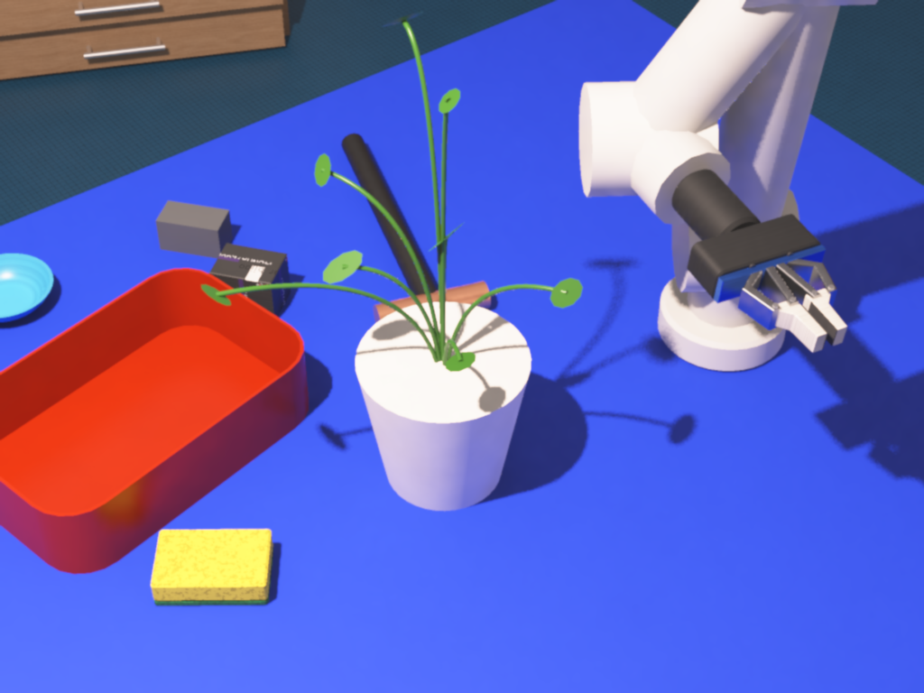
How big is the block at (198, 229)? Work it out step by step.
True span ≈ 7.6 cm
Edges: (156, 223), (231, 235)
Apparent span = √((231 - 156)² + (235 - 223)²) = 76 px
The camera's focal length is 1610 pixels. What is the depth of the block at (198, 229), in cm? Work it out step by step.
Distance = focal length · true span / apparent span = 1610 · 7.6 / 76 = 161.0 cm
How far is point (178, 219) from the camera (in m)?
1.603
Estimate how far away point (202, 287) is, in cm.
120.5
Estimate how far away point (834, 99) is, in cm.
295.7
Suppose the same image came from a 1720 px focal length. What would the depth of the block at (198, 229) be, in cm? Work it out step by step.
Distance = focal length · true span / apparent span = 1720 · 7.6 / 76 = 172.0 cm
